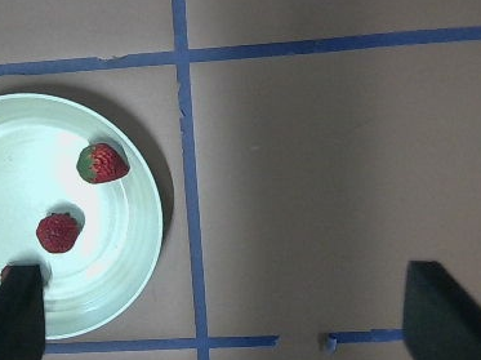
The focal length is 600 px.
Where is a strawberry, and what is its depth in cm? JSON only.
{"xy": [101, 165], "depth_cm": 44.0}
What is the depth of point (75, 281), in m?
0.488
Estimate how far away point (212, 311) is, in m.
0.492
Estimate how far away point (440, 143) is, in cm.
44.7
